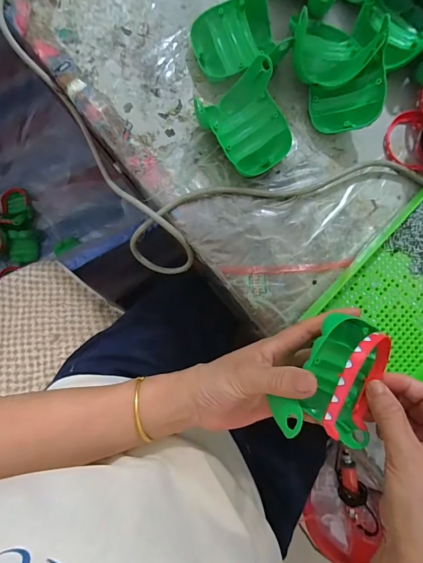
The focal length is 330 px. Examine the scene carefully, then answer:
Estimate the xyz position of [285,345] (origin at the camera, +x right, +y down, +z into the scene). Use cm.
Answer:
(6.2, 5.4, 28.3)

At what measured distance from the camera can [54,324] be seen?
552 millimetres

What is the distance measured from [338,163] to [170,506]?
38.8 cm

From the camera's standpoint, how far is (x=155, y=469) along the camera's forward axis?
0.947 ft

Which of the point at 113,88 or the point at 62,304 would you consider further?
the point at 62,304

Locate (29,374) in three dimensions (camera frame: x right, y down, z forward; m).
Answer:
(-0.280, 0.144, 0.515)

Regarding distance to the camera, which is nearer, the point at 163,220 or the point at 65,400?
the point at 65,400

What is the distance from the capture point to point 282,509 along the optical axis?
16.80 inches

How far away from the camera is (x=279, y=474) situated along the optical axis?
1.419 ft

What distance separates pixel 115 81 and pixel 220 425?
1.233 feet

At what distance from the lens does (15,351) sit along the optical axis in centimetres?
53.6

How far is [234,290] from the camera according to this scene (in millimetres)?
376

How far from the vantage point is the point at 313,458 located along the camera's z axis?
459mm

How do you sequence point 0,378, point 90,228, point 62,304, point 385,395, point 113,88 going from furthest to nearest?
point 90,228
point 62,304
point 0,378
point 113,88
point 385,395

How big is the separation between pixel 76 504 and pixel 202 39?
0.448 metres

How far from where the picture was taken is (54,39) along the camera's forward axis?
36.6 cm

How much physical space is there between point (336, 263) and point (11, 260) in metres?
0.865

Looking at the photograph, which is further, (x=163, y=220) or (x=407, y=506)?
(x=163, y=220)

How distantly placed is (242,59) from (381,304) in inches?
12.44

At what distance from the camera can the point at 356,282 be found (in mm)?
370

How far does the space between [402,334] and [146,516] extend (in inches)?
12.21

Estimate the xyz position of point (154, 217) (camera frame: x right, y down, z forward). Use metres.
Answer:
(-0.063, -0.070, 0.365)

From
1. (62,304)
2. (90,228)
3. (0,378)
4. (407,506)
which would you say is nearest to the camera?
(407,506)
